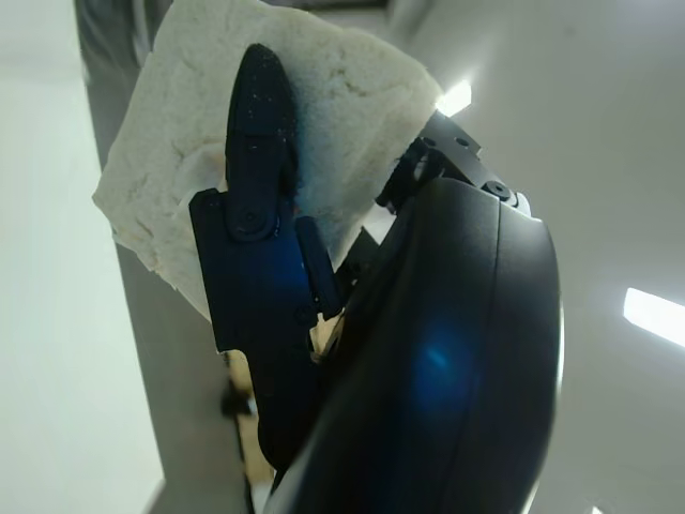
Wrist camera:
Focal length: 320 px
Distance (point [489, 26], point [56, 411]) (meters)	3.45
true distance point [73, 111] to point [627, 32] (meters)	2.59
point [638, 465] camera range (meters)	1.94
point [56, 411] depth estimate (meters)	0.39
point [609, 346] or point [66, 203] farther away	point [609, 346]
depth to point [627, 32] (meters)	1.71
point [73, 111]/point [489, 26] farther from lens	point [489, 26]
straight-line distance point [66, 203] to point [609, 346] (meters)	2.85
